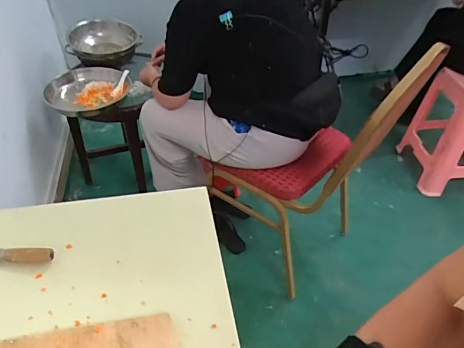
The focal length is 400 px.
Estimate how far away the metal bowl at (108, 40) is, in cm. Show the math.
Endpoints: (67, 36), (141, 42)
Actual size ≈ 33.4 cm
Size in pixels = √((141 − 67)² + (42 − 36)²) = 74 px
Distance from the camera = focal length × actual size / size in pixels = 400 × 33.4 / 74 = 180.5 cm
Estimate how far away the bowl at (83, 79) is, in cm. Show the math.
Endpoints: (45, 102), (130, 79)
Actual size ≈ 33.9 cm
Size in pixels = √((130 − 45)² + (102 − 79)²) = 88 px
Distance from the camera = focal length × actual size / size in pixels = 400 × 33.9 / 88 = 154.1 cm
